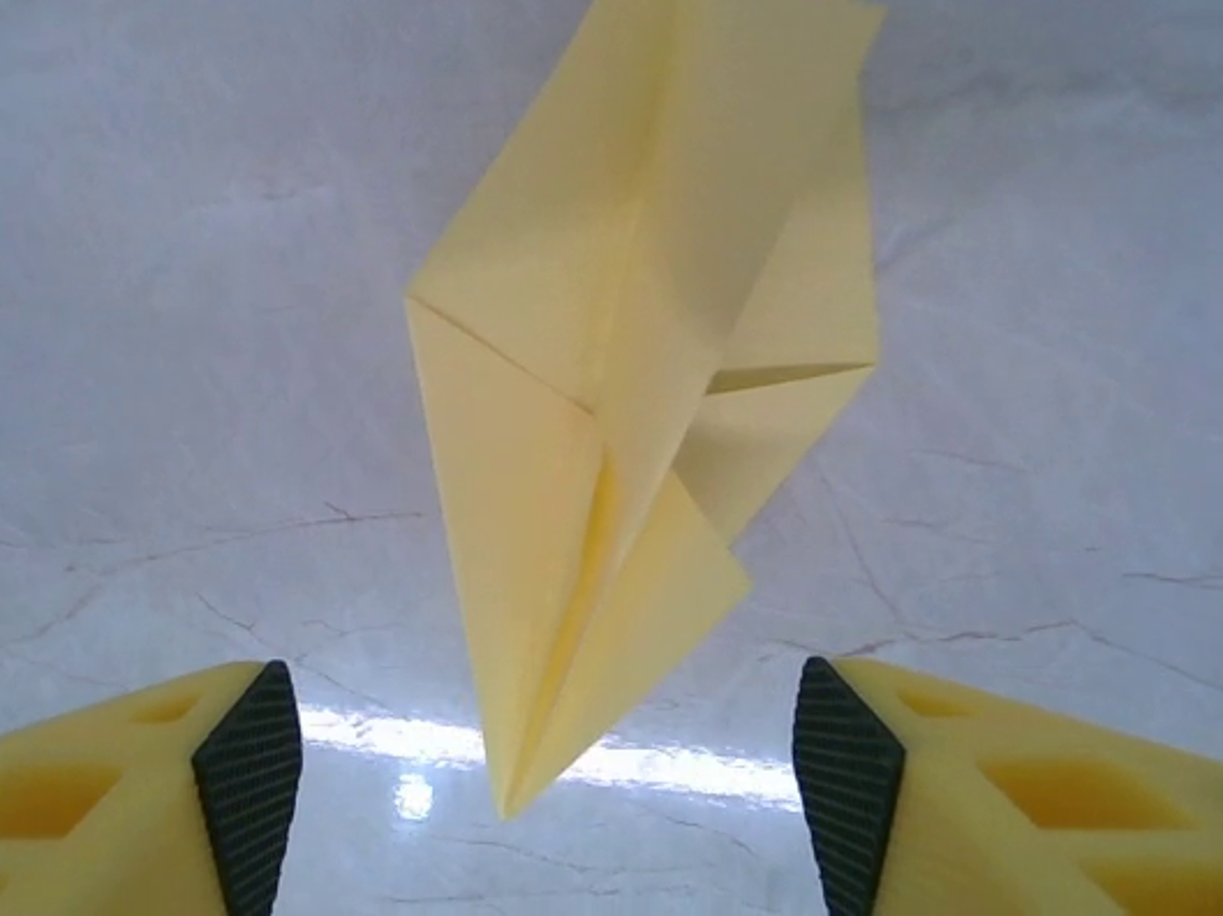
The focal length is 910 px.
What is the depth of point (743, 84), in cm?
19.4
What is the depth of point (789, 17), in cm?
19.7
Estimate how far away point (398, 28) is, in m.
0.211
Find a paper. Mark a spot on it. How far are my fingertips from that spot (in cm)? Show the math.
Where the fingertips would meet: at (544, 706), depth ≈ 9.3 cm
Paper: at (641, 313), depth ≈ 20.0 cm
Ahead = object depth − fingertip depth = 20.0 − 9.3 = 10.7 cm
Right of the fingertips ≈ 2.3 cm
Down from the fingertips ≈ -4.6 cm
Distance = √(ahead² + right² + down²) = √(10.7² + 2.3² + (-4.6)²) = 11.9 cm
